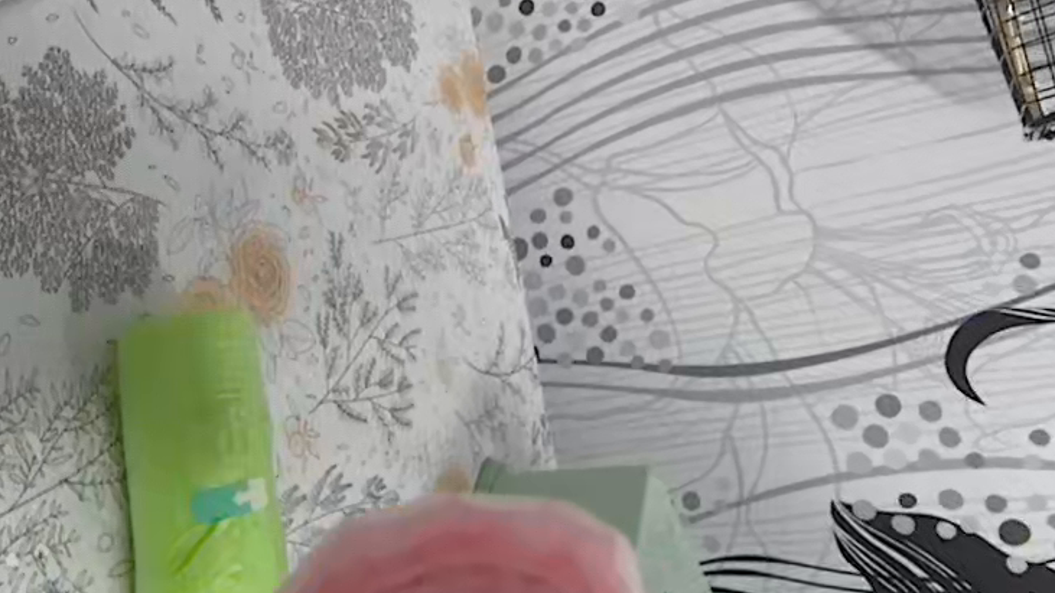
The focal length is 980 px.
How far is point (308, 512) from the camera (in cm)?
43.2
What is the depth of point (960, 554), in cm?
60.6
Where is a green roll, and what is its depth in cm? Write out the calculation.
Location: (195, 424)
Edges: (131, 532), (281, 522)
Apparent span = √((281 − 131)² + (532 − 522)²) = 150 px
Actual span ≈ 5.0 cm
Depth = focal length × actual span ÷ apparent span = 980 × 5.0 ÷ 150 = 32.7 cm
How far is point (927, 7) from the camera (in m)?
0.618
